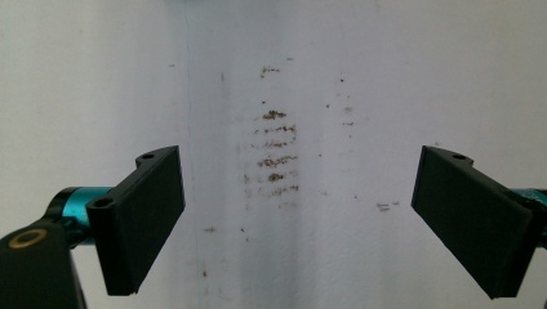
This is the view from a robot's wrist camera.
how far away is point (418, 271) from the camera in this shot
Answer in a sentence.
=> That's 7.9 in.
From where the camera sits, does point (164, 232) lie nearer than point (182, 135)? Answer yes or no.
=> Yes
Give the depth of point (428, 243) relative to the camera. Tell me briefly.
=> 7.9 in, roughly.
So how far away from us is point (172, 267) in this picture? Tell me briefly.
=> Depth: 8.0 in.
Tell me the distance from the viewpoint to point (403, 110). Answer in a sentence.
=> I'd estimate 8.1 in.
Q: distance between point (201, 280) and point (418, 271)? Tell me briefly.
=> Best guess: 6.2 in.
Depth reading at point (201, 280)? Tell me briefly.
=> Looks like 8.0 in.
